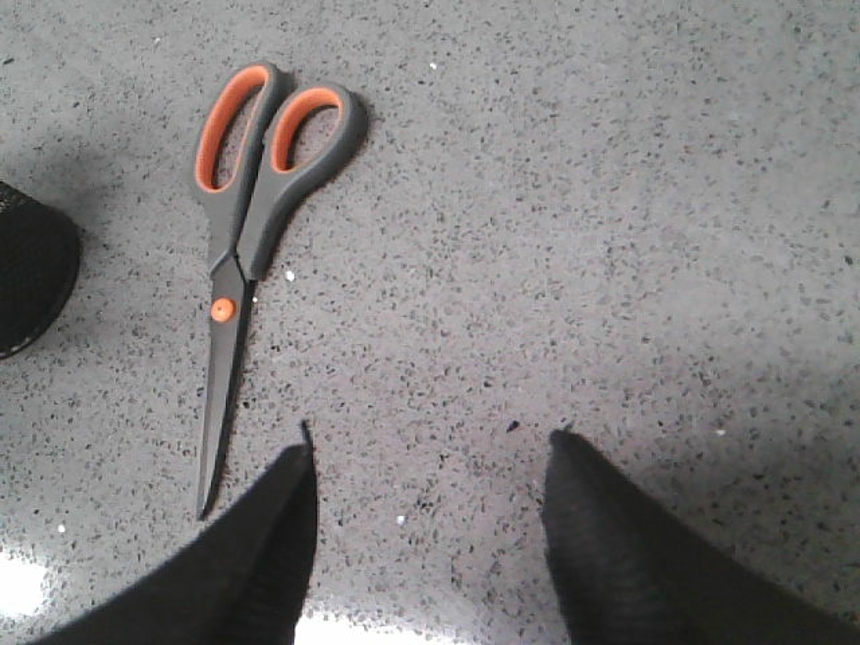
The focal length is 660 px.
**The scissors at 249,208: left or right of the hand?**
Looks like left.

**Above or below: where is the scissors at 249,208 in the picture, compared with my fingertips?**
The scissors at 249,208 appears above the fingertips in the picture.

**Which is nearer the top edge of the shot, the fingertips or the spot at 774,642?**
The fingertips are closer to the top edge than the spot at 774,642.

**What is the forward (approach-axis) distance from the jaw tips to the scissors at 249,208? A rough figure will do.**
I'd say 18 cm.

